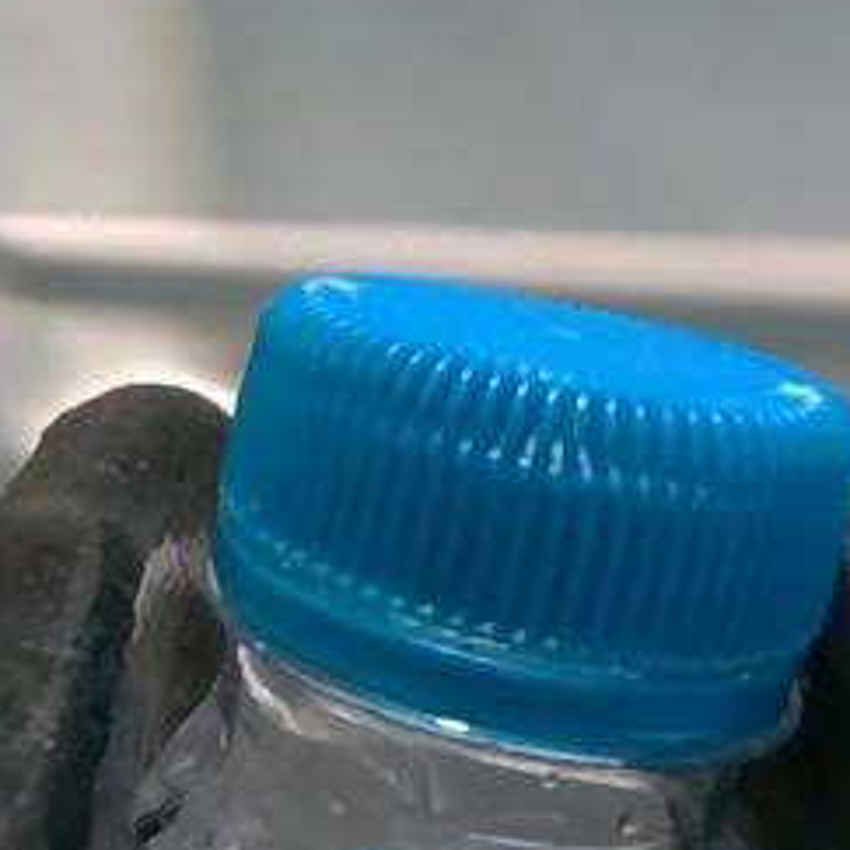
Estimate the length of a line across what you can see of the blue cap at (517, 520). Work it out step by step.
True size ≈ 3.0 cm
Opposite edges: (226, 456), (831, 590)
Size in the image = √((831 - 226)² + (590 - 456)²) = 620 px
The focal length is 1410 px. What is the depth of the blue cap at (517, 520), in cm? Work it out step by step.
Distance from the camera = focal length × true size / size in the image = 1410 × 3.0 / 620 = 6.8 cm
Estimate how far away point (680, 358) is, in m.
0.07
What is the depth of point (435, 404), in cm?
6.4
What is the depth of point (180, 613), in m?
0.07
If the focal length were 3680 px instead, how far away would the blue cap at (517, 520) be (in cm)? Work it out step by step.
Distance from the camera = focal length × true size / size in the image = 3680 × 3.0 / 620 = 17.8 cm
